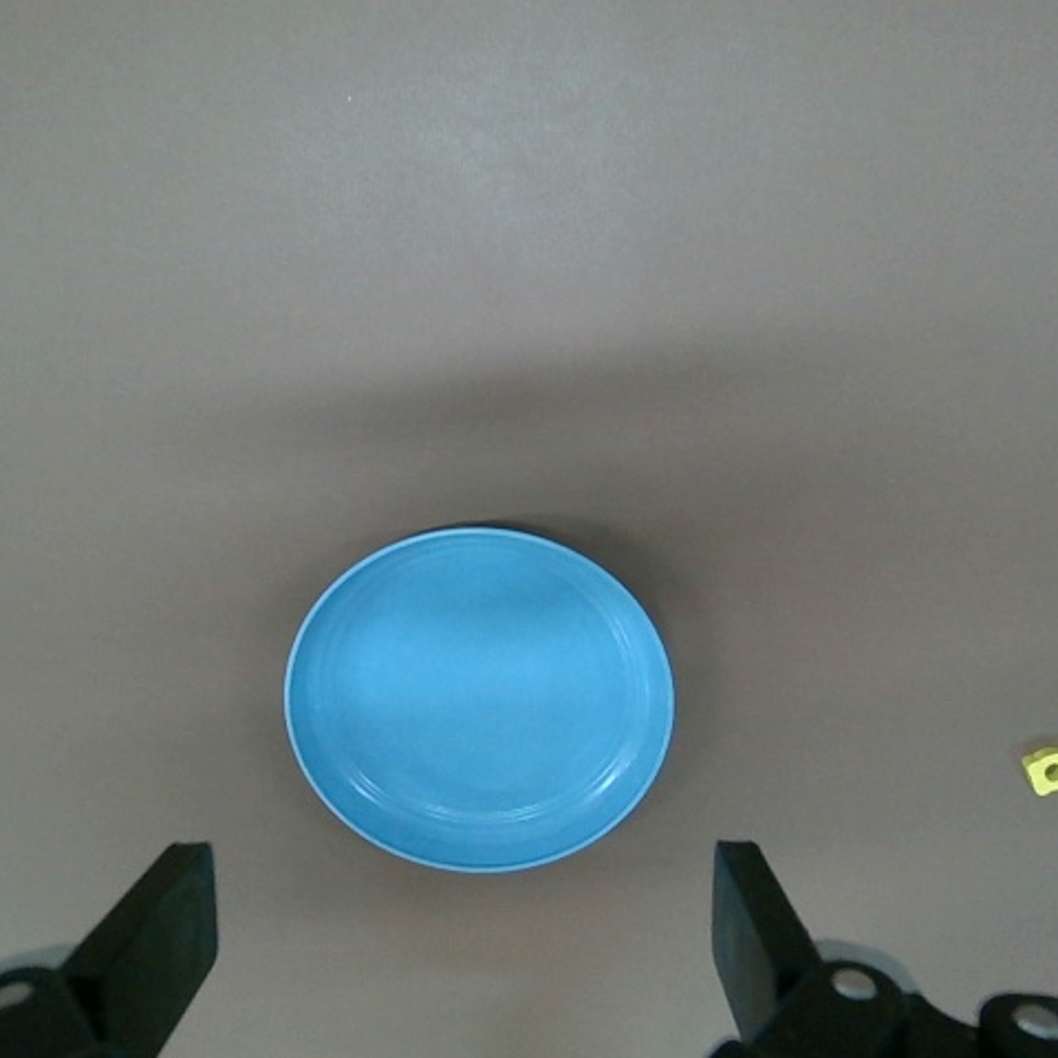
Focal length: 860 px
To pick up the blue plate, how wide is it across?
It's about 19.5 cm across.
